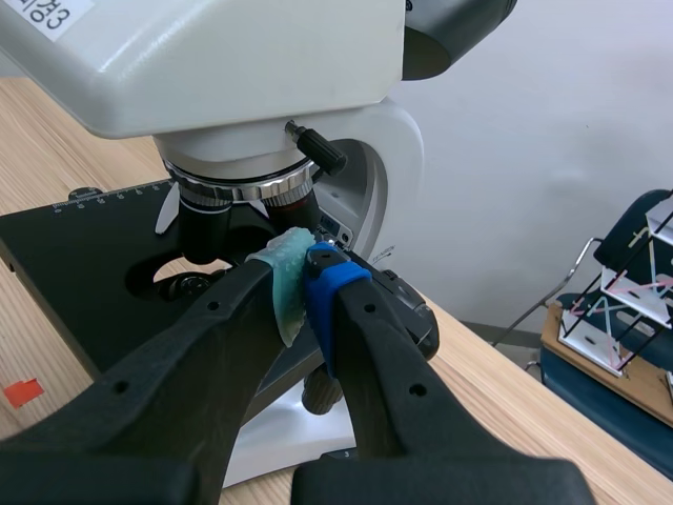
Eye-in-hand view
Q: The curved white limb @ (x=401, y=168) and pixel (x=395, y=374): which of them is farther from the lens?
A: the curved white limb @ (x=401, y=168)
Q: Pixel (x=656, y=377) and the small black screw knob @ (x=314, y=146): which of them is farther from the lens?
A: pixel (x=656, y=377)
Q: Pixel (x=244, y=186) and pixel (x=573, y=377): which of them is farther from the lens?
A: pixel (x=573, y=377)
Q: The revolving nosepiece @ (x=238, y=181) and pixel (x=338, y=61): which of them is farther from the lens?
A: the revolving nosepiece @ (x=238, y=181)
